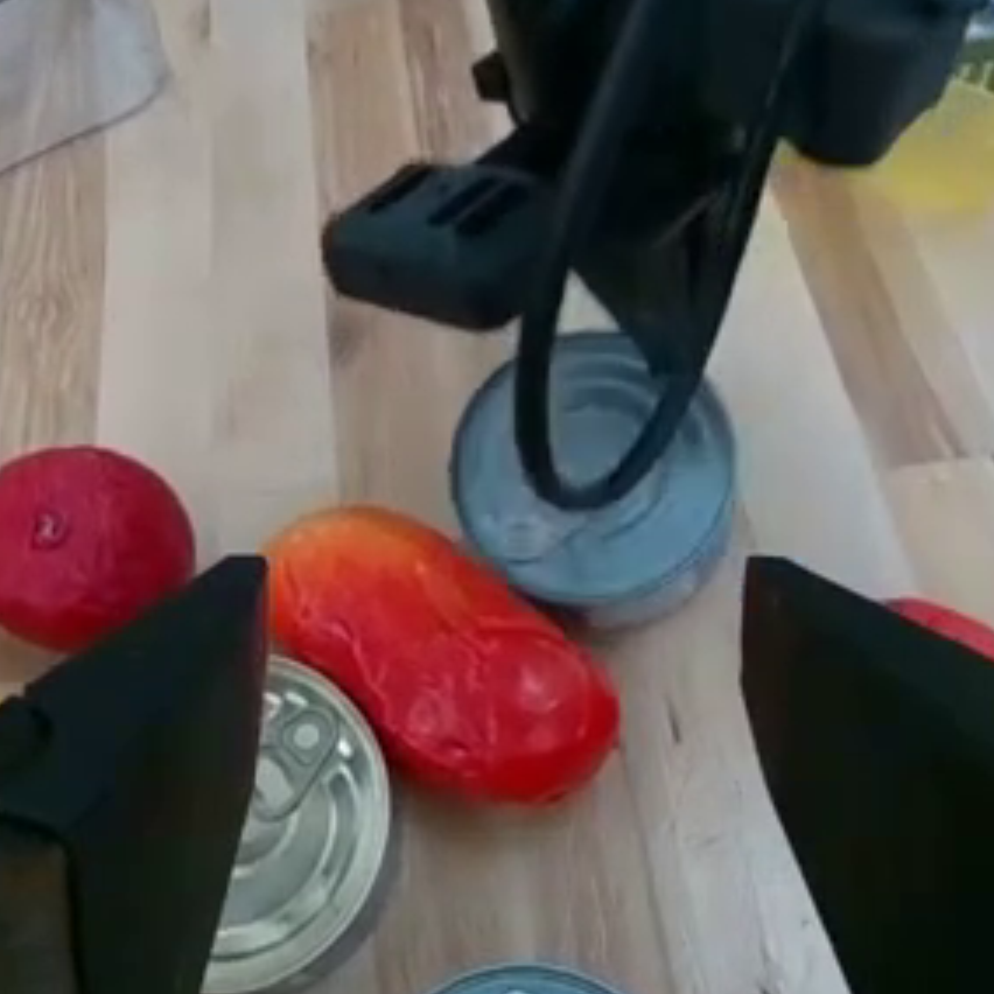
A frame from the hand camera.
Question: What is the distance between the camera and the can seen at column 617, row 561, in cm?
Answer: 32.9 cm

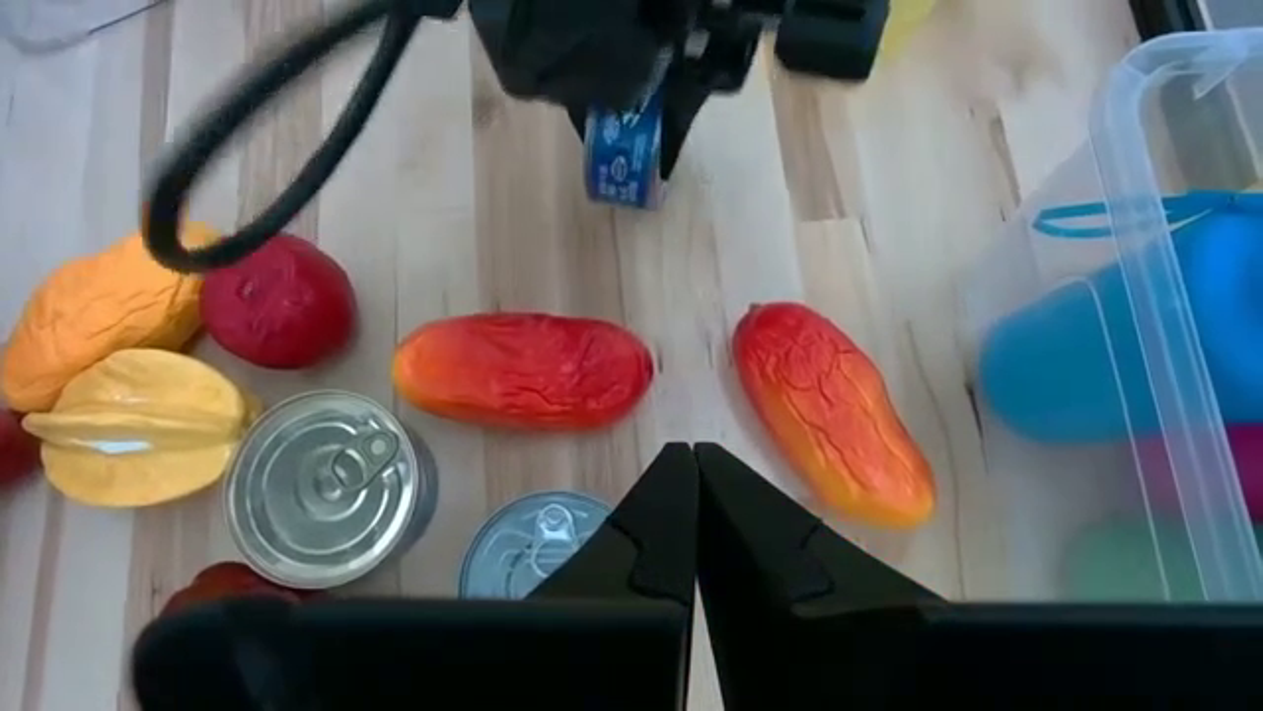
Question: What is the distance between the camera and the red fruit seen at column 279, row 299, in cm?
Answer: 29.1 cm

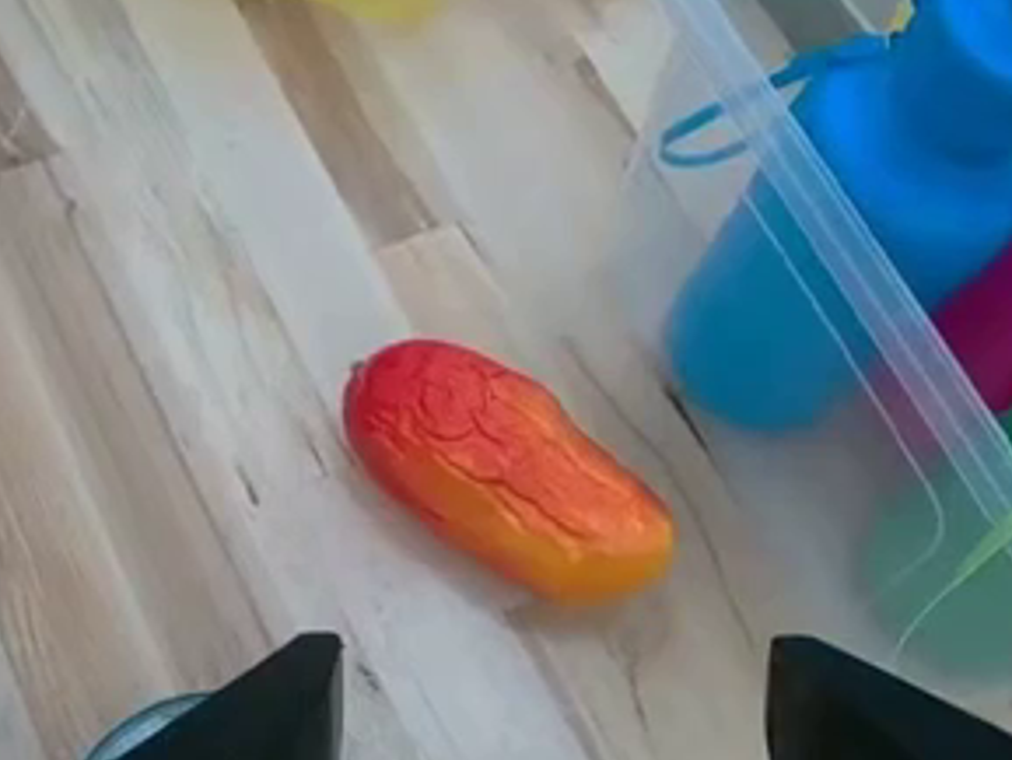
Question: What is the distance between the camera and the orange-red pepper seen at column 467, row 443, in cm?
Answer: 36.0 cm

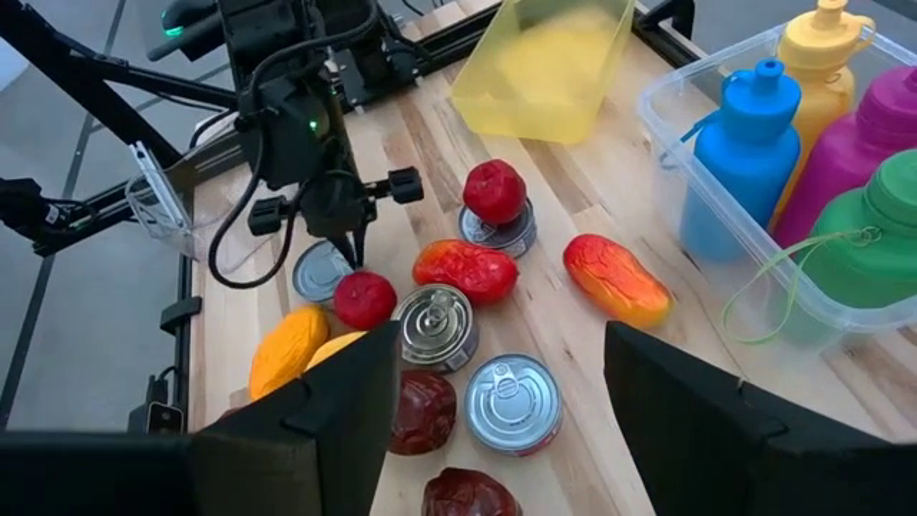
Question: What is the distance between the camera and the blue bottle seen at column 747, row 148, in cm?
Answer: 34.5 cm

